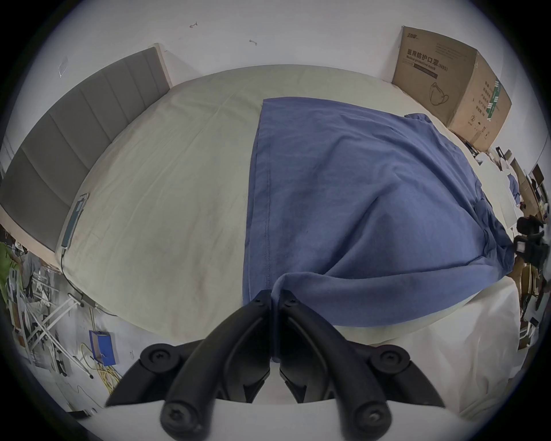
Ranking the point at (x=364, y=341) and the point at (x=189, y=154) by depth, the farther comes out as the point at (x=189, y=154).
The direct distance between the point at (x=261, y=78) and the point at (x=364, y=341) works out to 78.2 cm.
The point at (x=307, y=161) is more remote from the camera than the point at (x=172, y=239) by 4.2 cm.
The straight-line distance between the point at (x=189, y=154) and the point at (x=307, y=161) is 20.1 cm.
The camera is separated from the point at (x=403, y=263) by 13.8 cm.
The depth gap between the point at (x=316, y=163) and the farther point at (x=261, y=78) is 26.6 cm.
